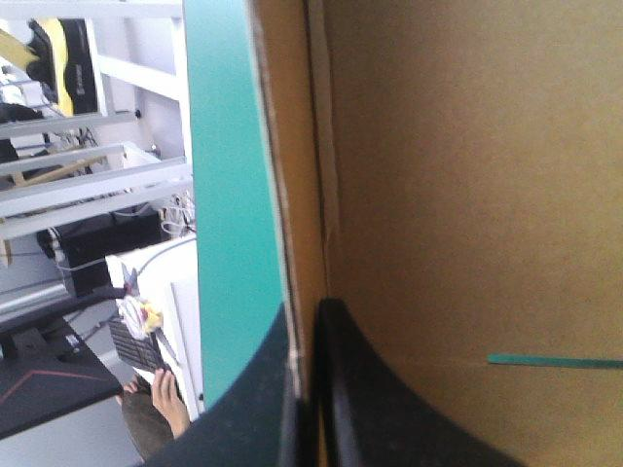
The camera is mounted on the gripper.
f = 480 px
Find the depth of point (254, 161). 15.3 inches
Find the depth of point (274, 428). 2.6 inches
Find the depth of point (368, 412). 2.8 inches
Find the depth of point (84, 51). 75.3 inches
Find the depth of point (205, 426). 2.7 inches
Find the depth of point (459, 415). 6.7 inches
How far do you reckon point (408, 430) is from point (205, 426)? 1.1 inches
